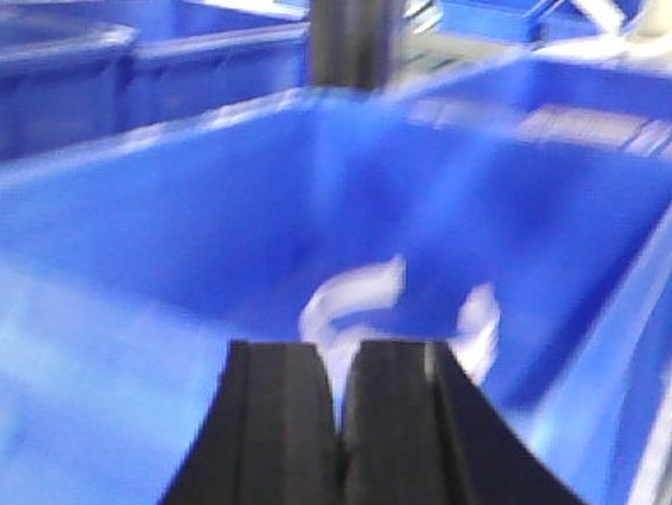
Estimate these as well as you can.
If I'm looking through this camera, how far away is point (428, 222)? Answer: about 68.7 cm
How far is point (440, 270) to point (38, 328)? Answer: about 42.3 cm
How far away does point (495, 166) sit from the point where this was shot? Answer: about 64.5 cm
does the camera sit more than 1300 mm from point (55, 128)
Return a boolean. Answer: false
